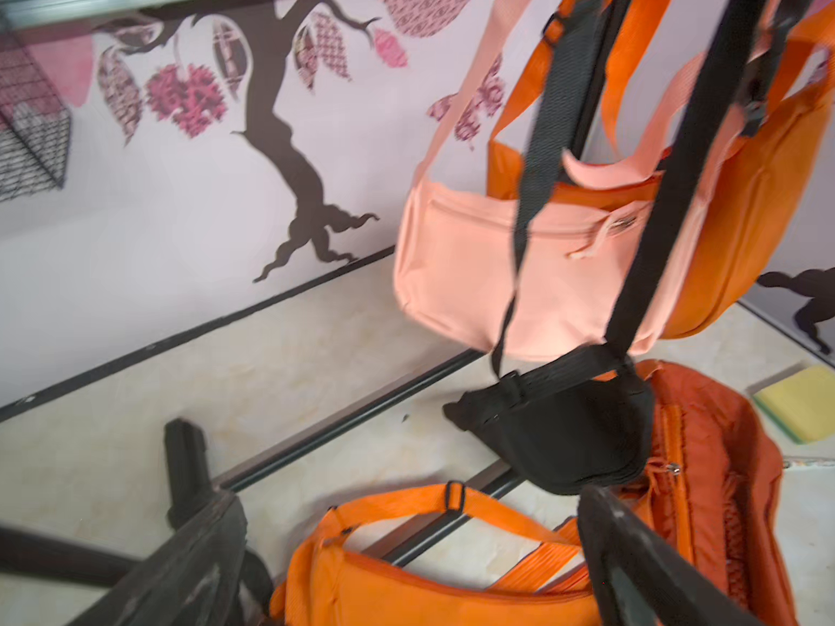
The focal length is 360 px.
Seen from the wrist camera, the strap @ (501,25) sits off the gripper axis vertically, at 13.2 centimeters up.
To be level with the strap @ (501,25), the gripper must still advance 19.8 centimeters.
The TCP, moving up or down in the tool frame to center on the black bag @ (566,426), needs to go 23.5 centimeters down.
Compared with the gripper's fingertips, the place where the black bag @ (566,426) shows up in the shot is higher.
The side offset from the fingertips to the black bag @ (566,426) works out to 19.9 centimeters to the right.
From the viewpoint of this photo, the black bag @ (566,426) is 45.0 centimeters away.
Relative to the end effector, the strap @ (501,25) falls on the right.
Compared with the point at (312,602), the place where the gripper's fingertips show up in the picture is higher.
